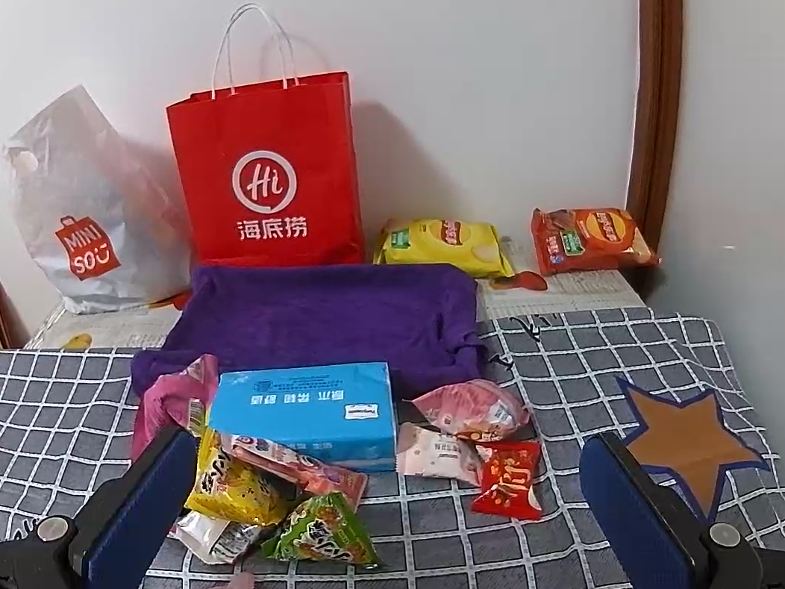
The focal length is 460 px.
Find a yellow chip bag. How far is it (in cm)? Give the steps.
Pixel: (425, 240)
Endpoints: (382, 241), (502, 252)
Apparent span = √((502 − 382)² + (252 − 241)²) = 121 px
Real span ≈ 16.8 cm
Depth = focal length × real span ÷ apparent span = 460 × 16.8 ÷ 121 = 63.9 cm
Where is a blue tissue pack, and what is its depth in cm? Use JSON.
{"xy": [334, 415], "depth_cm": 35.2}
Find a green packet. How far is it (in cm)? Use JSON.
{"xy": [322, 530], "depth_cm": 27.6}
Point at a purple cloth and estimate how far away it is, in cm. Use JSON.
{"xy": [413, 317], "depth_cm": 54.4}
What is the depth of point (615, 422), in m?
0.390
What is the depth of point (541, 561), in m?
0.282
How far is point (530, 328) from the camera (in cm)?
51.4
